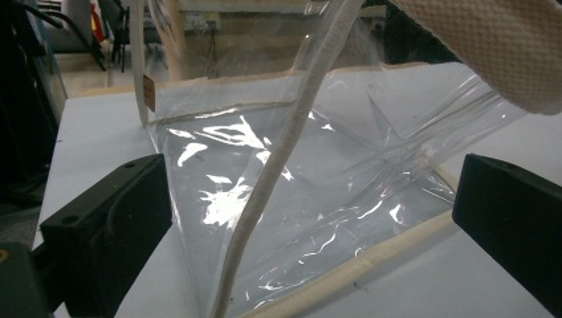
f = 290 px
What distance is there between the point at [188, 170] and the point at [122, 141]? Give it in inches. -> The distance is about 3.3 inches.
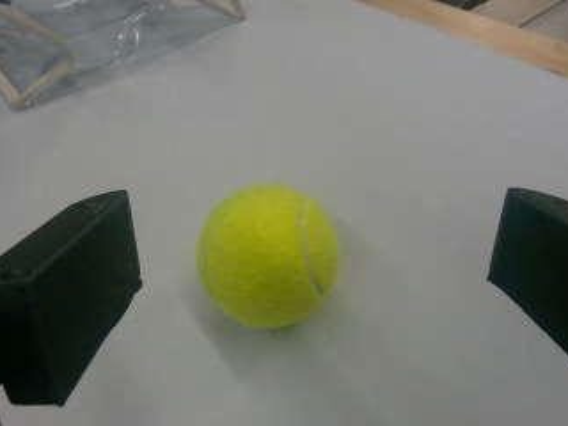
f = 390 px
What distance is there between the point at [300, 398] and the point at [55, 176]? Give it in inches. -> The distance is about 9.1 inches.
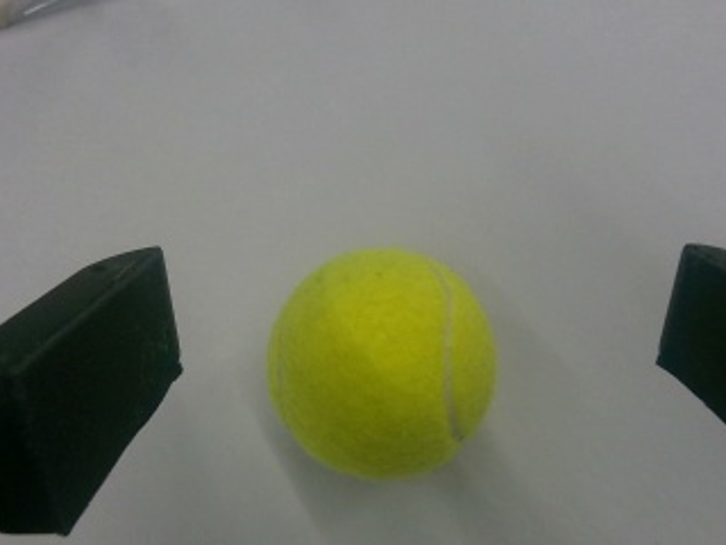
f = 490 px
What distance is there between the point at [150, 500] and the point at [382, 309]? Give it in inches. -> The distance is about 4.3 inches.
